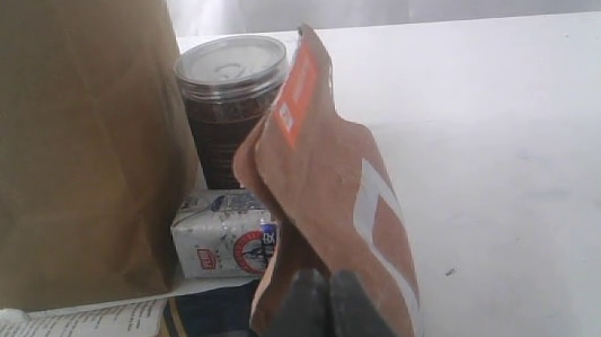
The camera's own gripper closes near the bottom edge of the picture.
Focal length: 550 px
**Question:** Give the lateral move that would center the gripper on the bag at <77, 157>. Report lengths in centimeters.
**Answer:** Left: 12.6cm

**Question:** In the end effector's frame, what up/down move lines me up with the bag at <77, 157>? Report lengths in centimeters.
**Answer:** Down: 2.6cm

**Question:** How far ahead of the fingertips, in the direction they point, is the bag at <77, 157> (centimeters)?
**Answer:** Around 18.2cm

